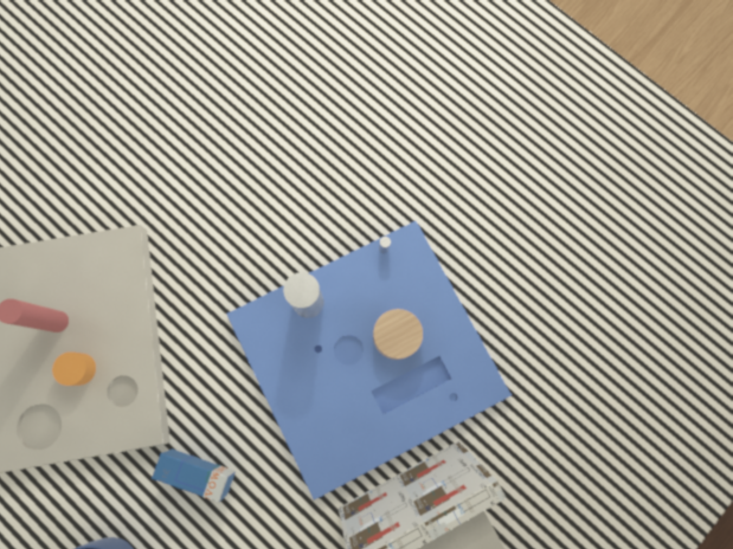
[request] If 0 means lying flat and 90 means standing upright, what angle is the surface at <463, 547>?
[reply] roughly 0 degrees
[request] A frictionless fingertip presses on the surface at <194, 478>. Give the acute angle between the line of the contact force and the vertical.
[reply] roughly 0 degrees
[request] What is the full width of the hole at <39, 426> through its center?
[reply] roughly 3.5 centimeters
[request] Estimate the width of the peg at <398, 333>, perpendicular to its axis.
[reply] roughly 3.8 centimeters
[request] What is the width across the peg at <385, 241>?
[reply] roughly 0.8 centimeters
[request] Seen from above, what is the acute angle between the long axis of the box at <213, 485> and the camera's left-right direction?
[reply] roughly 18 degrees
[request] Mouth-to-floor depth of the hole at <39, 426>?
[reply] roughly 0.5 centimeters
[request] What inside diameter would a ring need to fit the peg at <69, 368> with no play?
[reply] roughly 2.5 centimeters
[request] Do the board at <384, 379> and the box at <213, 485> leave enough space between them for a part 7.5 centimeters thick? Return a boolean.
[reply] false
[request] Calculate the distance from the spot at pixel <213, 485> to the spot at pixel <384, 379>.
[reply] roughly 15.1 centimeters
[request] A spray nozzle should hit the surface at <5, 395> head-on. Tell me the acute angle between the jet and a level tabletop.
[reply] roughly 90 degrees
